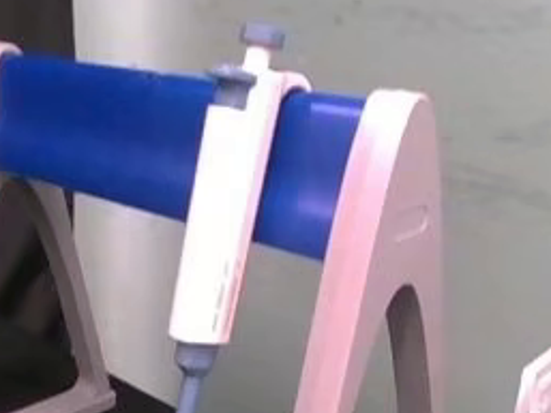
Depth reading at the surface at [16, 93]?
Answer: Approximately 0.498 m
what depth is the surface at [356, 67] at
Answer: Approximately 0.853 m
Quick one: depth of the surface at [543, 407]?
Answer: Approximately 0.305 m
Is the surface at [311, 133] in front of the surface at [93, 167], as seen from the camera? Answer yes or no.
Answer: Yes
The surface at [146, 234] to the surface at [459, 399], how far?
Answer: Approximately 0.459 m
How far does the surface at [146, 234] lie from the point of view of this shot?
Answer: Approximately 1.092 m
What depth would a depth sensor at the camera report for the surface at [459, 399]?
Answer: Approximately 0.837 m
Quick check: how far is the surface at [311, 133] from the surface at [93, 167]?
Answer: Approximately 0.142 m
